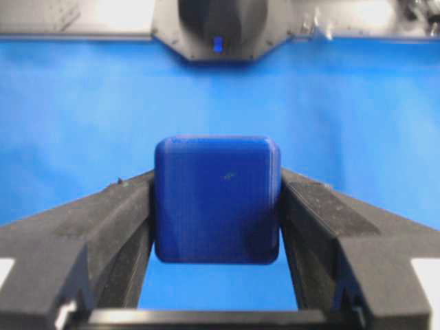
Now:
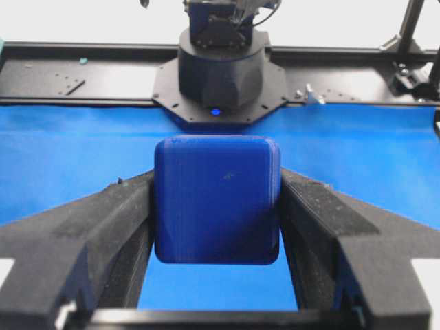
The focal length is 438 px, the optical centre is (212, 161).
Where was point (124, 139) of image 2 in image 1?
[123, 78]
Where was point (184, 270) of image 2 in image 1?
hidden
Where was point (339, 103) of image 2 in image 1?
[347, 37]
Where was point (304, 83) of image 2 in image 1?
[311, 15]
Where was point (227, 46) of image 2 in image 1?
out of view
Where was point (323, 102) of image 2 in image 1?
[330, 37]
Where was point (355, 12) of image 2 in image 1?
out of view
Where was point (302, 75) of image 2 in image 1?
[309, 3]
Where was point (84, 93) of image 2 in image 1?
[80, 28]
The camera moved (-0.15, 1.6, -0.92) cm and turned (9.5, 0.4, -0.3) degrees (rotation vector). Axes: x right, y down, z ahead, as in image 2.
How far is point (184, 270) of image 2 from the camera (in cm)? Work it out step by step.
Match in image 1: hidden, so can't triangulate
Depth by eye ≈ 45.2 cm
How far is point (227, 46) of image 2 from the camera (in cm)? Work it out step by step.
Match in image 1: out of view, so can't triangulate
Depth by eye ≈ 58.9 cm
